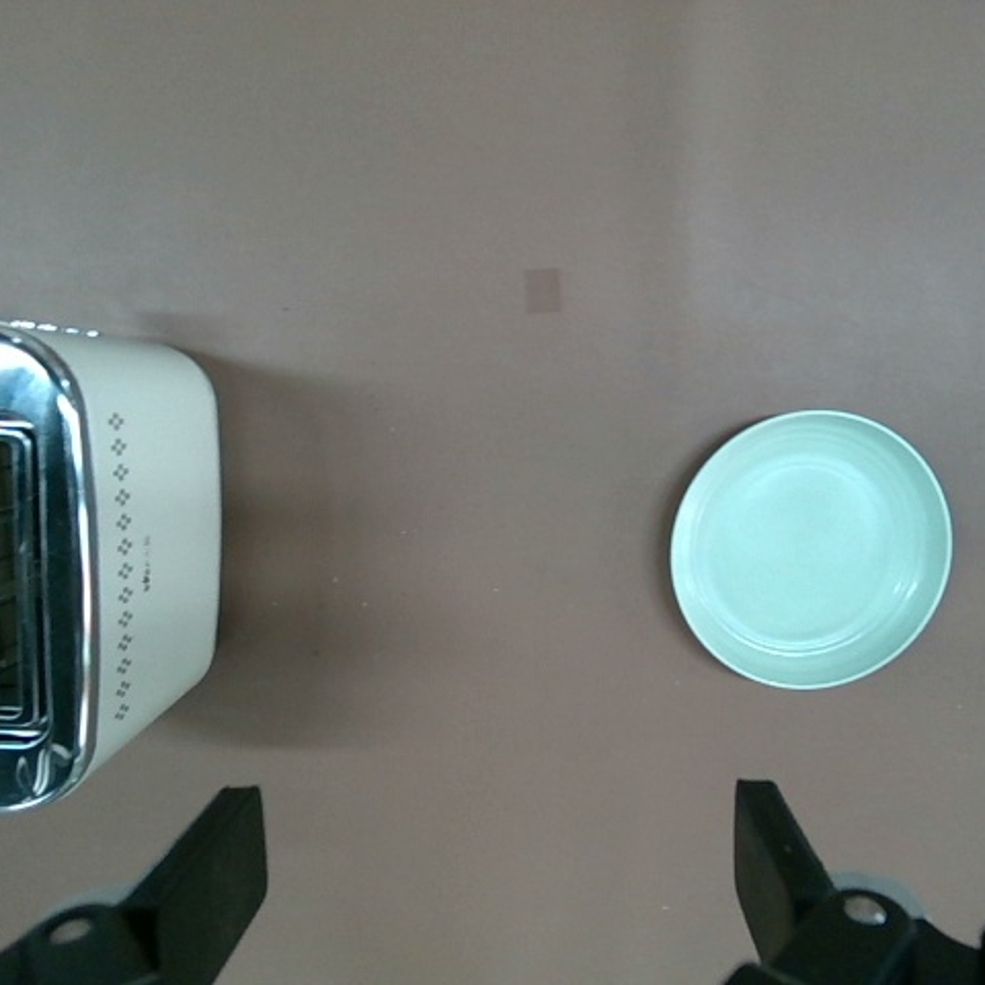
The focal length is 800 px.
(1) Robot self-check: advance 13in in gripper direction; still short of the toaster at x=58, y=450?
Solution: no
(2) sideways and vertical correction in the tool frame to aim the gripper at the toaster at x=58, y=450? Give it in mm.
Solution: left 226mm and up 68mm
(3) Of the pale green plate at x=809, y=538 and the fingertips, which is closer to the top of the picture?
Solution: the pale green plate at x=809, y=538
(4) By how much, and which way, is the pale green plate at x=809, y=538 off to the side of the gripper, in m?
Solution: right 0.192m
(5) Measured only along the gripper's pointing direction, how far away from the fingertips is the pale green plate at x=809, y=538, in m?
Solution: 0.406m
